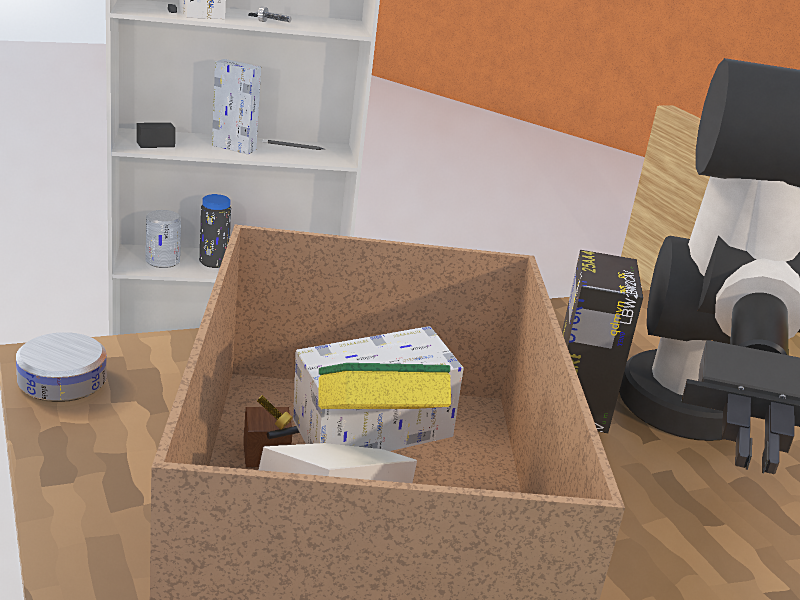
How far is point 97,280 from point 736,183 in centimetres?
207.8

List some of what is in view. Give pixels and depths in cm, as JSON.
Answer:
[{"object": "sponge", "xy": [384, 386], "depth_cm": 72.6}, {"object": "box", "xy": [602, 327], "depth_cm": 97.0}]

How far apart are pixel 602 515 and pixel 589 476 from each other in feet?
0.207

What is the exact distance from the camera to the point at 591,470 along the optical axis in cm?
68.7

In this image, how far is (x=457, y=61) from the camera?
15.745 ft

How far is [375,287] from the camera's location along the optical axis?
989mm

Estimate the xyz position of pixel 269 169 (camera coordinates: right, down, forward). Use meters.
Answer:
(-0.292, -0.292, 2.191)

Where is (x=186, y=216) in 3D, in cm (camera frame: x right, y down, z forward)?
(-48.3, -18.9, 221.1)

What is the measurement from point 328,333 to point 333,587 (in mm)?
395

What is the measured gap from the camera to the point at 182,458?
69.6 cm

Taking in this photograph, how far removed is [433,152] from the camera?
405.6 cm

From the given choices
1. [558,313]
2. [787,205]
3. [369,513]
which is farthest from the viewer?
[558,313]

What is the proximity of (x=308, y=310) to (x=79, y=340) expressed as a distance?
0.766ft

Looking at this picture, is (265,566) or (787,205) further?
(787,205)

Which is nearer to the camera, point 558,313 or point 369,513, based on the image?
point 369,513

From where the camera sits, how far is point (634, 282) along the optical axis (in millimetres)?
980

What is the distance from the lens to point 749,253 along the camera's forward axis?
0.946 m

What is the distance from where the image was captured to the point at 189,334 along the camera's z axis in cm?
110.0
